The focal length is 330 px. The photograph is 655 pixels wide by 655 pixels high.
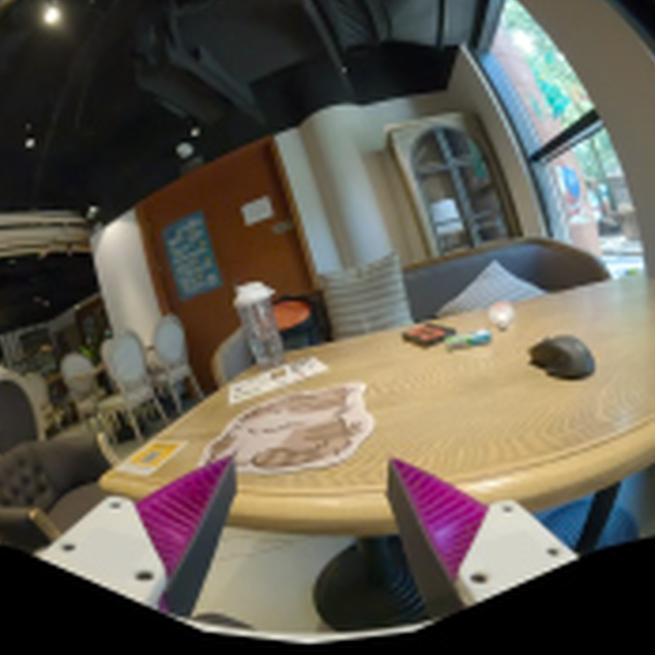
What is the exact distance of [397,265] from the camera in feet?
5.448

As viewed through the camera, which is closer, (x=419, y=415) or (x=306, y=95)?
(x=419, y=415)

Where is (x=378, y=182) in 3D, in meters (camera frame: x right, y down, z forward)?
(0.476, -1.330, 2.799)

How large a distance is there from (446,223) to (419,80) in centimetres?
144.3

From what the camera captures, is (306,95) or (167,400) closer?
(306,95)

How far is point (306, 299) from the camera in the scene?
72.51 inches

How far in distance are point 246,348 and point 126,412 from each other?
1.953 m

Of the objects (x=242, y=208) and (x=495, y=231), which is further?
(x=242, y=208)

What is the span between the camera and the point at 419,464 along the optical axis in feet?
0.950

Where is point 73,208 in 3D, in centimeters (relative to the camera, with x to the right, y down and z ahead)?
(-308.4, -152.9, 293.4)

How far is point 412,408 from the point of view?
41.2 cm

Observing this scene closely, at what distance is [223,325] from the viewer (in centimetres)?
352.7

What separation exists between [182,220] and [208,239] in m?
0.418

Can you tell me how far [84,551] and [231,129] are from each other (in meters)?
3.639

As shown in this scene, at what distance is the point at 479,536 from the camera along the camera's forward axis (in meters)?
0.080

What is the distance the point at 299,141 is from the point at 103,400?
3350 millimetres

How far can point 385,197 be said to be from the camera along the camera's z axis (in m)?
2.827

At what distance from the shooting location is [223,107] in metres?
1.820

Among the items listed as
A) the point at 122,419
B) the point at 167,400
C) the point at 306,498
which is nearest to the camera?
the point at 306,498

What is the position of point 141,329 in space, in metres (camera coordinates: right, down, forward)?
(-2.355, -0.002, 3.714)

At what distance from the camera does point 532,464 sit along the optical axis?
8.82 inches

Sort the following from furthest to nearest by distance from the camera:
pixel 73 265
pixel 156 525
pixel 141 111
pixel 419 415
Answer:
pixel 73 265
pixel 141 111
pixel 419 415
pixel 156 525

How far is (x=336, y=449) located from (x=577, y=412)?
0.918 feet
